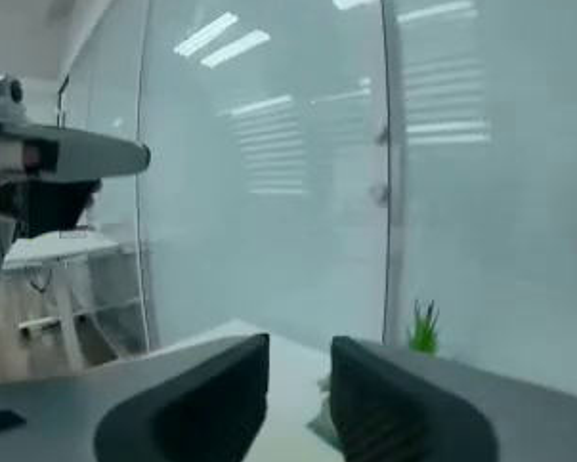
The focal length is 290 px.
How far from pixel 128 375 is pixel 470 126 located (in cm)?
51.4

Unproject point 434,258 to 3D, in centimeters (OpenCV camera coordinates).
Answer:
(25.3, 5.3, 47.2)

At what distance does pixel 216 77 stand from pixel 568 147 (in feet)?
2.90

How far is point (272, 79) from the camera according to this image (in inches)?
25.85

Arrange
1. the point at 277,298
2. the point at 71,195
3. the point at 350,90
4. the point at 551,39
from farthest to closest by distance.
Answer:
the point at 277,298
the point at 350,90
the point at 551,39
the point at 71,195

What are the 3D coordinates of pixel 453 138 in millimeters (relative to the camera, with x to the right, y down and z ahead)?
(275, -149, 420)

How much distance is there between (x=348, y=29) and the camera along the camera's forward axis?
1.656 feet

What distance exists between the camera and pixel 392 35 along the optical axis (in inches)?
17.76

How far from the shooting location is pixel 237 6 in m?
0.71

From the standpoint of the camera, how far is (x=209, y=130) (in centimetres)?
84.5

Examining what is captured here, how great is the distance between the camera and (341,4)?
0.50 metres

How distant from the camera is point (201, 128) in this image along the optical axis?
0.87 meters

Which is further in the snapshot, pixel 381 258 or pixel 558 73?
pixel 381 258

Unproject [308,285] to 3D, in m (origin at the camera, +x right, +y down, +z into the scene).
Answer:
(0.045, 0.126, 0.663)

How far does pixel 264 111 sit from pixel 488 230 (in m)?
0.56

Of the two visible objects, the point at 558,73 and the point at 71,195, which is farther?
the point at 558,73

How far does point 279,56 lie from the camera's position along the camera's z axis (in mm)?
632

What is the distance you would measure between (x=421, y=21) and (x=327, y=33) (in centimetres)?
20.9

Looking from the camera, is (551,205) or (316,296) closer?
(551,205)

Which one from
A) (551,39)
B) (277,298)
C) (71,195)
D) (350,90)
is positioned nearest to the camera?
(71,195)

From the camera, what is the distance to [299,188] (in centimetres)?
64.5

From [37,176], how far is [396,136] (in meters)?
0.51

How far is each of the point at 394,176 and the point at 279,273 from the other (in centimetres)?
37.0
